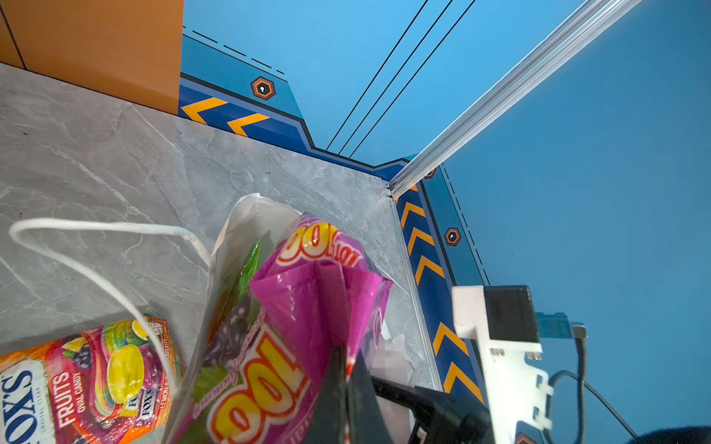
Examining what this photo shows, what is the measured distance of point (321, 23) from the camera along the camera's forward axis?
40.8cm

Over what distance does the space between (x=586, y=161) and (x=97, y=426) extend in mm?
747

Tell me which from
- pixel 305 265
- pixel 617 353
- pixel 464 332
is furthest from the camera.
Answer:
pixel 617 353

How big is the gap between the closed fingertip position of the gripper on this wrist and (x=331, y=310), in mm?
19

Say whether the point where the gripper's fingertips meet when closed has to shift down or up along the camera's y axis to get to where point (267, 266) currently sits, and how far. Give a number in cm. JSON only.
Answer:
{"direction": "up", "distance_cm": 3.2}

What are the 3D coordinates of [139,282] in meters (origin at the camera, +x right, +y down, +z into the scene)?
(-0.283, 0.084, 0.340)

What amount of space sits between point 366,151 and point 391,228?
0.684 feet

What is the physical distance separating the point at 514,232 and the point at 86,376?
26.65 inches

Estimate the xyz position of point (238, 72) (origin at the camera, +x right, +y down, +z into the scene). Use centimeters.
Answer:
(-19.7, -24.7, 45.4)

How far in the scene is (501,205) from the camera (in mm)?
541

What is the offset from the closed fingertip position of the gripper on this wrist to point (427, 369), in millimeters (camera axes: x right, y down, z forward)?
(175, 257, 443)

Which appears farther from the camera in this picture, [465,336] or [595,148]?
[595,148]

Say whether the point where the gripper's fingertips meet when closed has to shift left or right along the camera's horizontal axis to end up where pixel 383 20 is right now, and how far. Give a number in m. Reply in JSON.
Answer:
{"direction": "right", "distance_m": 0.062}

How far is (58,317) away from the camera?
0.287 metres

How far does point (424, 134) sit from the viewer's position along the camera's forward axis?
0.656 meters

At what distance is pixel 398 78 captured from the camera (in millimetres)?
509

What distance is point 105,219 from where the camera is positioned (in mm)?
351

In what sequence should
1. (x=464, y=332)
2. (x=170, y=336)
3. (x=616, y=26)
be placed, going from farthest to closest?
(x=616, y=26) → (x=170, y=336) → (x=464, y=332)

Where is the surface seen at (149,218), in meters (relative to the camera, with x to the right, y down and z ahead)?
(-0.301, 0.002, 0.381)

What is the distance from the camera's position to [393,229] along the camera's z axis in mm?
684

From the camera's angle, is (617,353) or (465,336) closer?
(465,336)

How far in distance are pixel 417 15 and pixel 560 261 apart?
0.472m

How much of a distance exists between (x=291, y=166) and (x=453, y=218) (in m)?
0.420

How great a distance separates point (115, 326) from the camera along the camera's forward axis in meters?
0.289

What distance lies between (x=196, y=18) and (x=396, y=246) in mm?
575

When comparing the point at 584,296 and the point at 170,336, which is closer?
the point at 170,336

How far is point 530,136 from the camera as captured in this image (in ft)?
1.680
